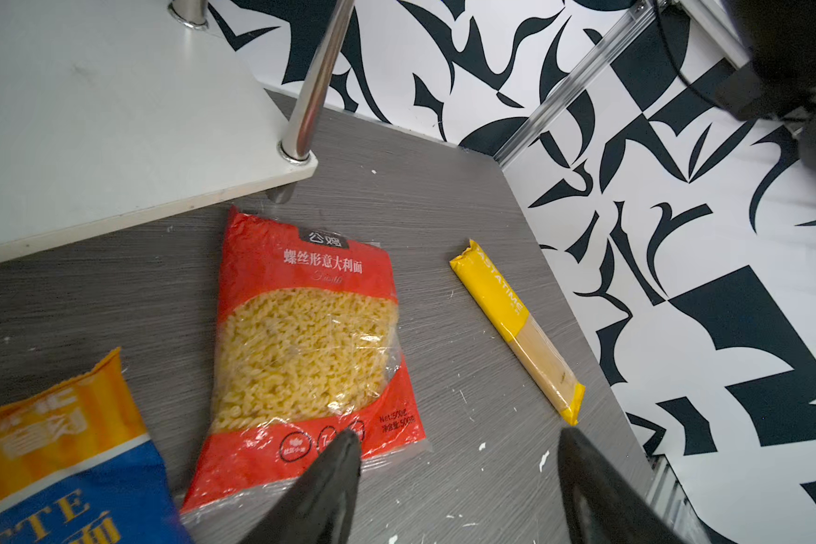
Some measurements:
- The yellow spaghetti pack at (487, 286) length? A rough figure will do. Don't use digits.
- thirty centimetres
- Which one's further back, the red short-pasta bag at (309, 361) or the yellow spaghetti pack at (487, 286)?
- the yellow spaghetti pack
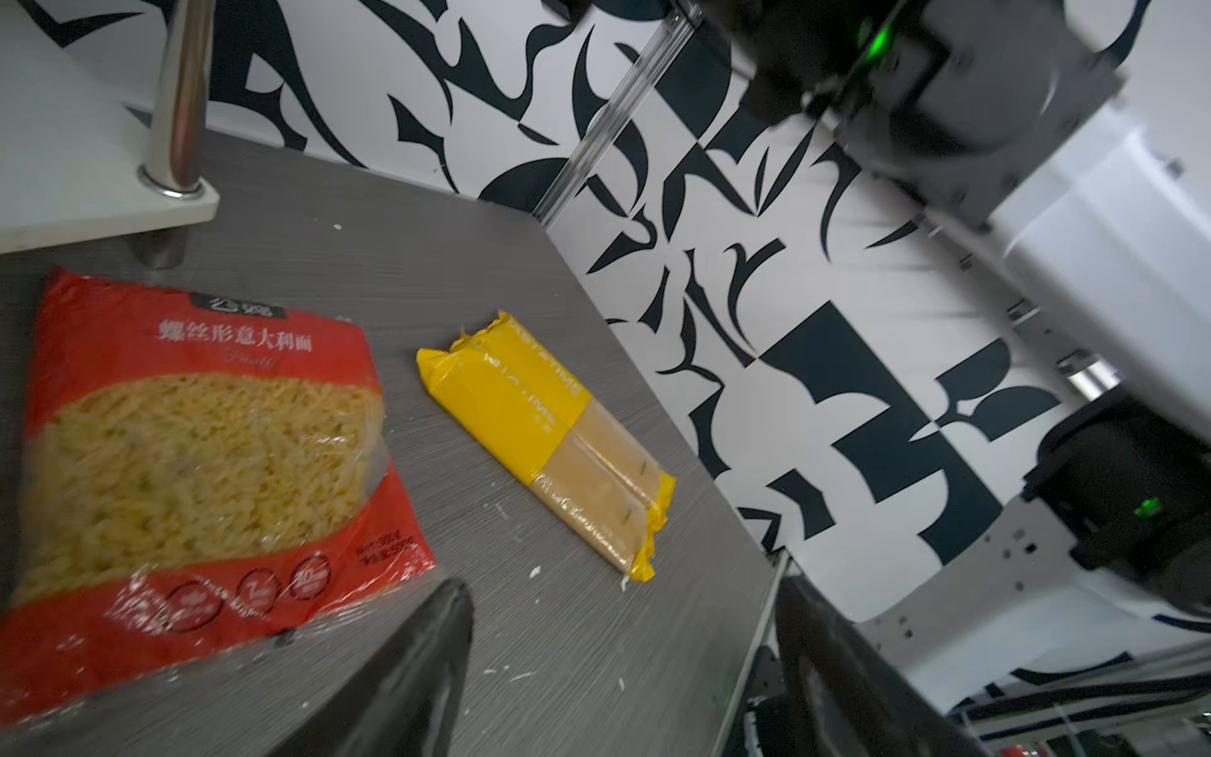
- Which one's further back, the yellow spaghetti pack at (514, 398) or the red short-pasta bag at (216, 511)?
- the yellow spaghetti pack
